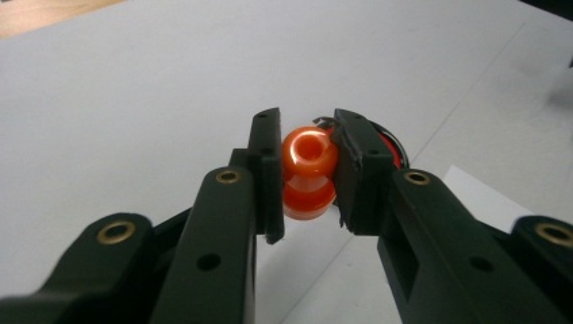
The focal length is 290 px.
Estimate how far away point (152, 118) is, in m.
0.202
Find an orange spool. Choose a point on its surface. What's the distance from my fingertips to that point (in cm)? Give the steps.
Where the fingertips would meet: pixel (299, 149), depth ≈ 10.8 cm
Orange spool: pixel (308, 150), depth ≈ 10.7 cm
Forward = object depth - fingertip depth = 10.7 - 10.8 = -0.1 cm
Right of the fingertips ≈ 0.3 cm
Down from the fingertips ≈ 0.0 cm
Total distance = √(forward² + right² + down²) = √((-0.1)² + 0.3² + 0.0²) = 0.3 cm
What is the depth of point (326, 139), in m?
0.105
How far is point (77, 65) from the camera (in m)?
0.222
